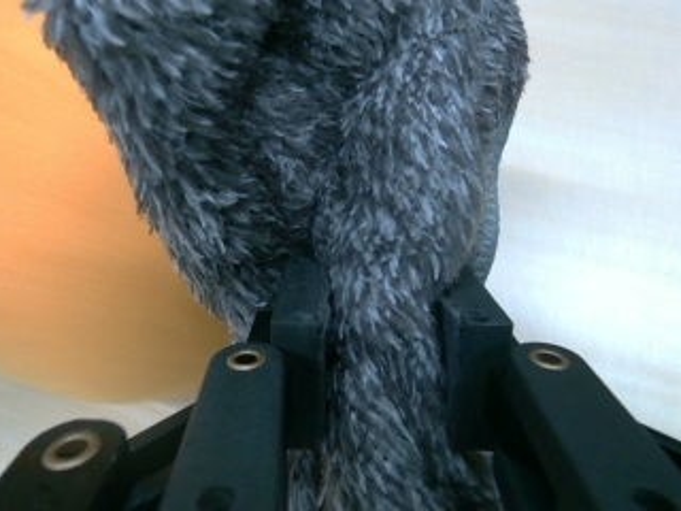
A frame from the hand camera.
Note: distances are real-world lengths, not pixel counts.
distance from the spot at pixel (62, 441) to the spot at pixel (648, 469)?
Around 6.7 cm.

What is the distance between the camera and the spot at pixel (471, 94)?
8.4 cm, roughly.

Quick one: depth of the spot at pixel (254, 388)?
That's 6.3 cm.

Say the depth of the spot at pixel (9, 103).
24.7 cm.

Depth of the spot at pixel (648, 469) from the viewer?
That's 4.9 cm.

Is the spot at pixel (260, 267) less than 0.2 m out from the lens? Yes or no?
yes

